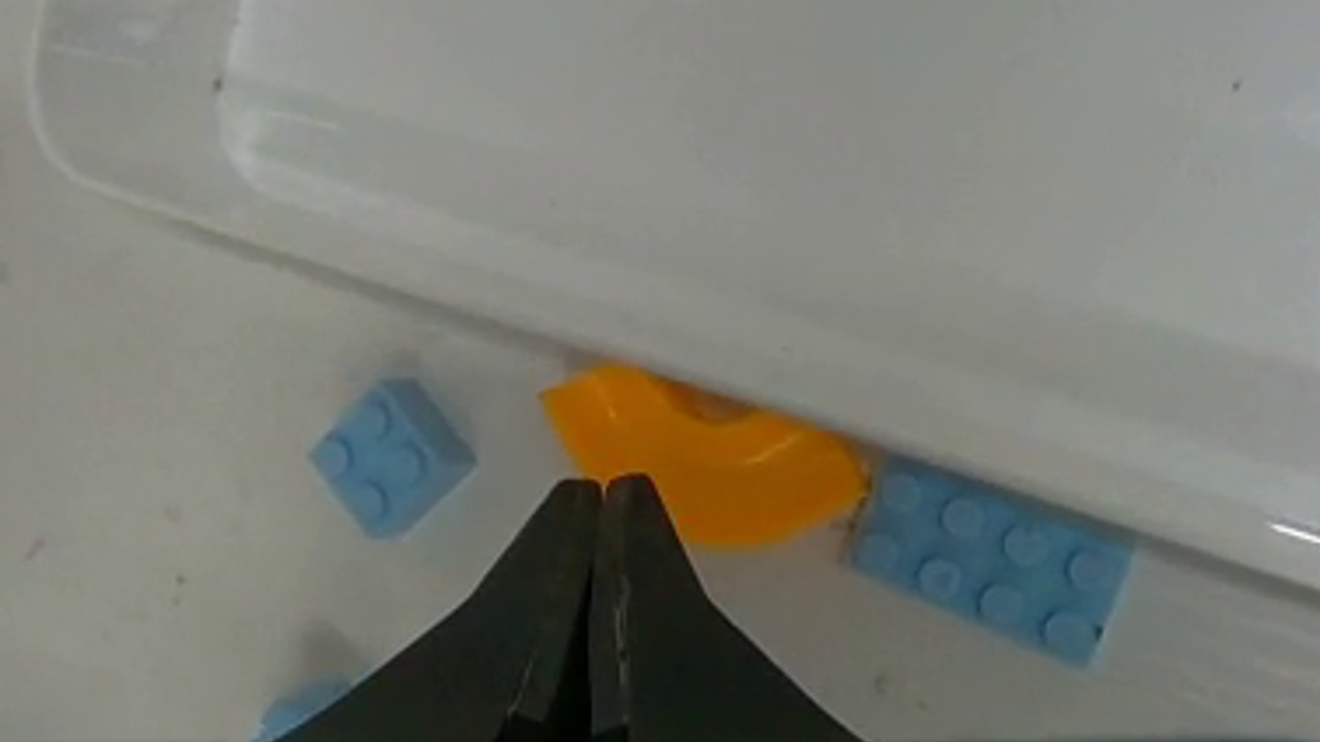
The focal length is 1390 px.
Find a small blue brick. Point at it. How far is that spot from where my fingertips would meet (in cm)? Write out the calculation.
Where the fingertips would meet: pixel (606, 508), depth ≈ 14.9 cm
Small blue brick: pixel (954, 544), depth ≈ 16.8 cm
Ahead = object depth - fingertip depth = 16.8 - 14.9 = 1.9 cm
Right of the fingertips ≈ 4.1 cm
Down from the fingertips ≈ 0.7 cm
Distance = √(ahead² + right² + down²) = √(1.9² + 4.1² + 0.7²) = 4.6 cm
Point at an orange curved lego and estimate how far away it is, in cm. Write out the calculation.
Position in the image: (744, 477)
Opposite edges: (550, 420), (844, 514)
Size in pixels = √((844 - 550)² + (514 - 420)²) = 309 px
Actual size ≈ 4.0 cm
Distance = focal length · actual size / size in pixels = 1390 · 4.0 / 309 = 18.0 cm
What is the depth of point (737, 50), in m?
0.18
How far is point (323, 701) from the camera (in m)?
0.20
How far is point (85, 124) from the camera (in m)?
0.18
